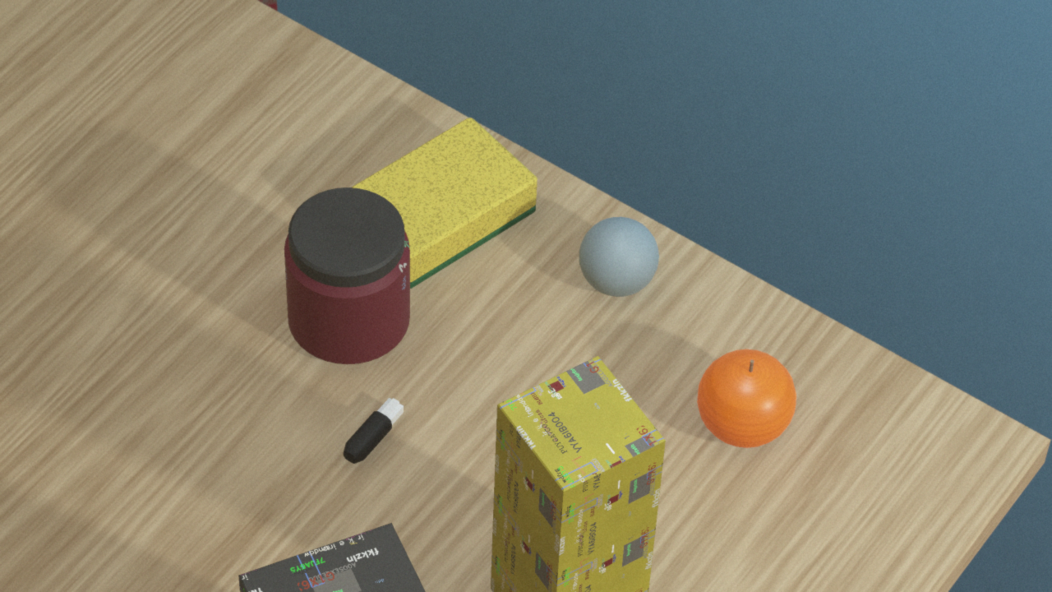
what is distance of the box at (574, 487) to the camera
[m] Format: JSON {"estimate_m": 1.67}
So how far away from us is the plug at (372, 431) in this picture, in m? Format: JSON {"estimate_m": 1.91}
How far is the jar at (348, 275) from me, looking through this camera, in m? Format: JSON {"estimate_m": 1.89}
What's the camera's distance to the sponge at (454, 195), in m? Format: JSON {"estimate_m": 2.01}
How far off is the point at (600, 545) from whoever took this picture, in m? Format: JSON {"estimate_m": 1.74}
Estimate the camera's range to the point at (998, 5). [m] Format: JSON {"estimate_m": 2.22}
